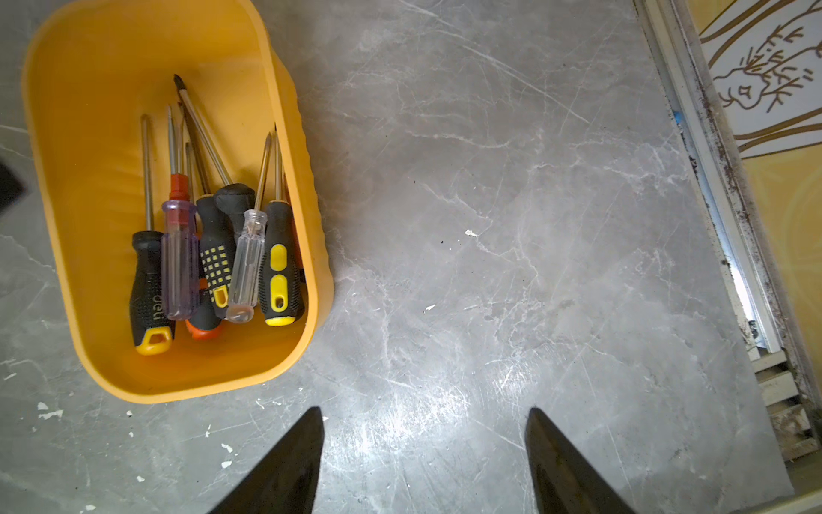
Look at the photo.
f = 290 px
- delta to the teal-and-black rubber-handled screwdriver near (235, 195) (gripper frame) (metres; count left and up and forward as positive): +0.14, +0.03, +0.16
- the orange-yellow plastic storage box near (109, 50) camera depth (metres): 0.21
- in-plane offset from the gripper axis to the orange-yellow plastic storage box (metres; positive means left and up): +0.22, +0.12
